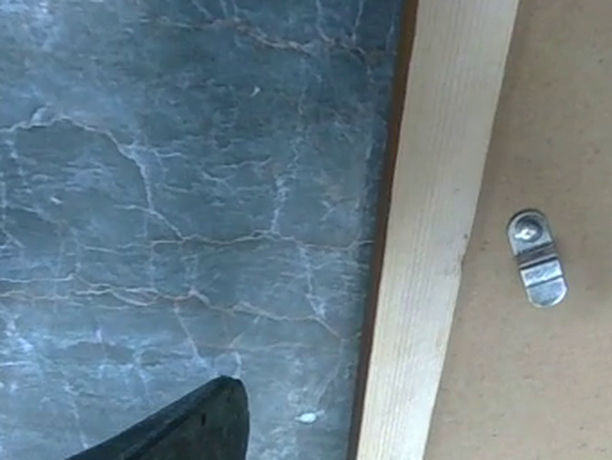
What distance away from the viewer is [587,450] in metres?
0.18

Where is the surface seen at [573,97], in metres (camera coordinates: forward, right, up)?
(0.139, 0.049, 0.025)

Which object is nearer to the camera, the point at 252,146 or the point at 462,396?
the point at 252,146

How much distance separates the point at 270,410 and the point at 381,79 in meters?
0.09

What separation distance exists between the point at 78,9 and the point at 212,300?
6.1cm

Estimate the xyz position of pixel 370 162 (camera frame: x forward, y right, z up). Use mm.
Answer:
(149, 13, 13)

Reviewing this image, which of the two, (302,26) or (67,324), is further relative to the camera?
(67,324)

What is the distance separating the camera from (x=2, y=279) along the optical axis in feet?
0.55

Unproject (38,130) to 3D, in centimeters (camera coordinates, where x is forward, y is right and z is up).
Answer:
(14.9, -4.5, 1.7)

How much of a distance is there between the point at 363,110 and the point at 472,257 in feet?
0.12

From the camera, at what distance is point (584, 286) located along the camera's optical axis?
0.525 ft

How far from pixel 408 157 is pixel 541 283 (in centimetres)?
4.2

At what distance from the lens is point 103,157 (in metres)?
0.15

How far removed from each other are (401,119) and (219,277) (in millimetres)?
53

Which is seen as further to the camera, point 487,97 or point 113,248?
point 113,248

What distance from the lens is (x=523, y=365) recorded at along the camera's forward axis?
16.7cm

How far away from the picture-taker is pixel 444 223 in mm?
138

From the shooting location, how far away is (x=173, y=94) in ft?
0.47

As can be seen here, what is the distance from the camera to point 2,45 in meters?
0.14

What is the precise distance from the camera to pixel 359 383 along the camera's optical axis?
169 millimetres

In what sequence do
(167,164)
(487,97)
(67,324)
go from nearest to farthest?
(487,97) → (167,164) → (67,324)

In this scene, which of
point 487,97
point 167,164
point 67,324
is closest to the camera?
point 487,97

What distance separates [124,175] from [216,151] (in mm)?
18
